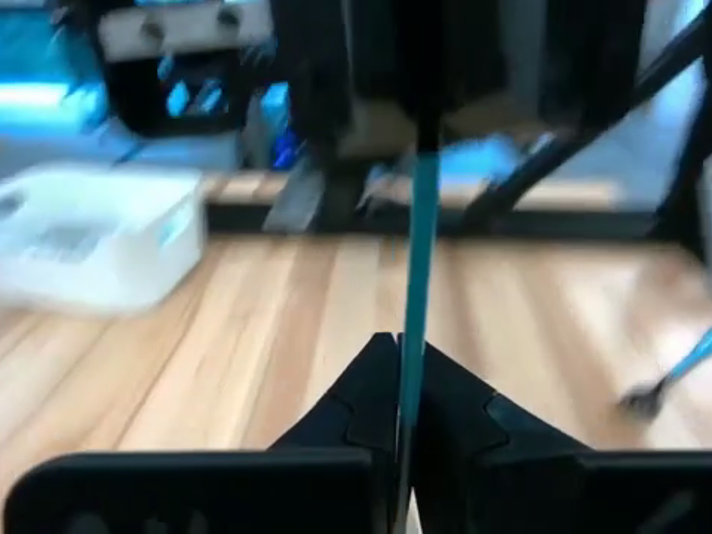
The depth of the point at 22,67 exceeds that of the point at 208,67 by 3.70 meters.
From where the picture was taken, the point at 324,318 is about 0.42 meters away.
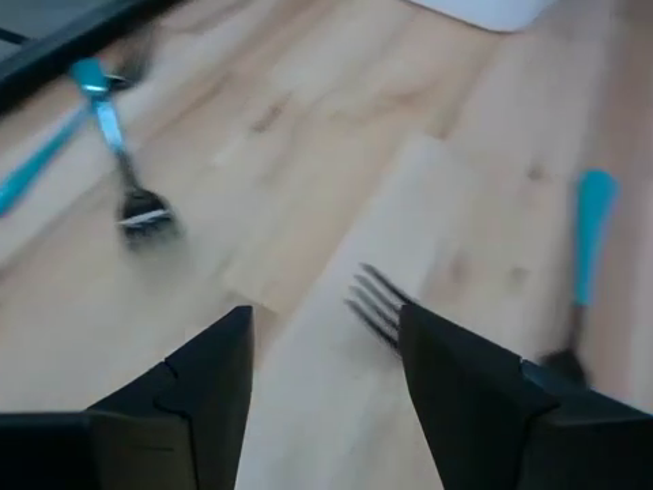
The depth of the point at 445,252 exceeds that of the point at 163,385 by 0.15 meters.
From where the picture was taken, the point at 196,331 is about 0.18 meters away.
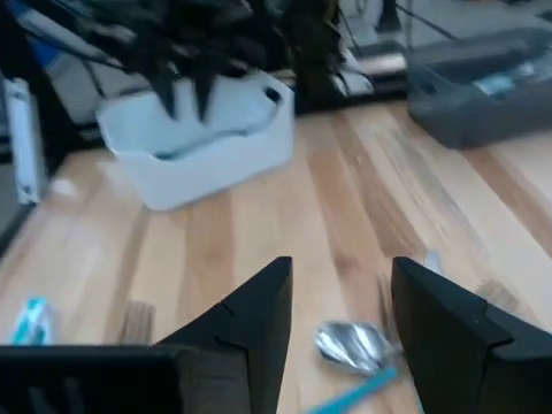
From where the picture was taken, the spoon at pixel 352,343 is about 0.25 meters away.
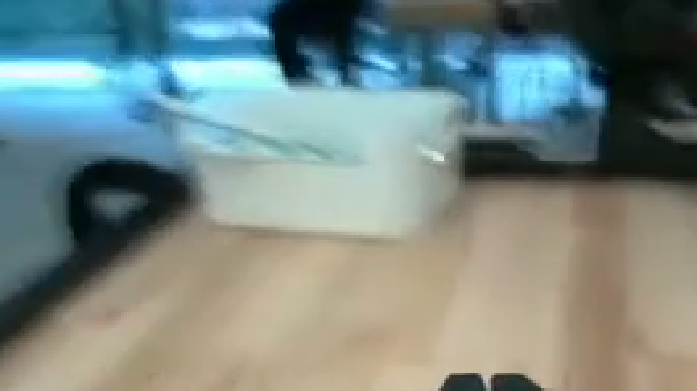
From where the picture was taken, the white bin at pixel 326,186 is about 0.64 meters away.
